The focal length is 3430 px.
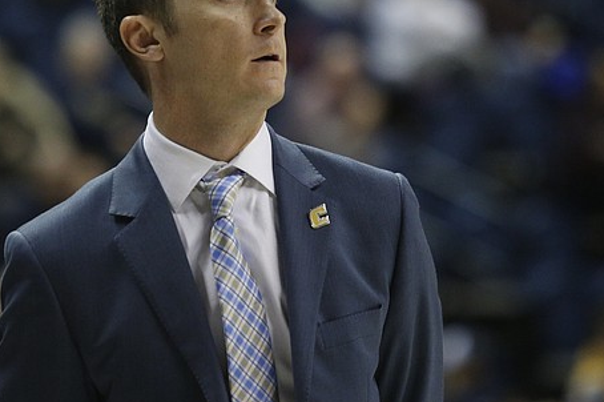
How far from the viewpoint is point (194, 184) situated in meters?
4.65

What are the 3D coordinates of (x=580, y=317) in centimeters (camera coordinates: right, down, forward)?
(154, 64, 1897)

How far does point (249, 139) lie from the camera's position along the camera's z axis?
15.4 ft

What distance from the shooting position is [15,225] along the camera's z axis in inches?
621

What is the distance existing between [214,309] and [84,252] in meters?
0.19

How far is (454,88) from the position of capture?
70.2ft

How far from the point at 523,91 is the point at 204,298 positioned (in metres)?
17.4

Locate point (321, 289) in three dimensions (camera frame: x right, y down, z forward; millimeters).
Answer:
(25, 117, 4530)

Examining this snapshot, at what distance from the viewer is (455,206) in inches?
784

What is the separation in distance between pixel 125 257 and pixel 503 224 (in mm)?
15870

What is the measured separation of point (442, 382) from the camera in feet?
16.1

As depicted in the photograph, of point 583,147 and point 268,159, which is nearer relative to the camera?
point 268,159

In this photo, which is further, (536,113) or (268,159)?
(536,113)

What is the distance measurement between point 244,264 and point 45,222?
0.90ft

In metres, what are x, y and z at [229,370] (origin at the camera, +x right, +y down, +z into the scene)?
(-0.09, 0.22, 4.46)

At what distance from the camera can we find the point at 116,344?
4.43 metres

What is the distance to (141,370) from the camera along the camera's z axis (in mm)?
4415

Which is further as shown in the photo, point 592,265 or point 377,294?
point 592,265

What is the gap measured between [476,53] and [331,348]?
18.0 meters

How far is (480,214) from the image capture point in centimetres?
2010

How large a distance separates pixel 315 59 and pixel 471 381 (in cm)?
406

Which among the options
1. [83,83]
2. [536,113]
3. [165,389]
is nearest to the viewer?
[165,389]

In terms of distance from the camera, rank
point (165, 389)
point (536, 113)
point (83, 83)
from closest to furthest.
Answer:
1. point (165, 389)
2. point (83, 83)
3. point (536, 113)
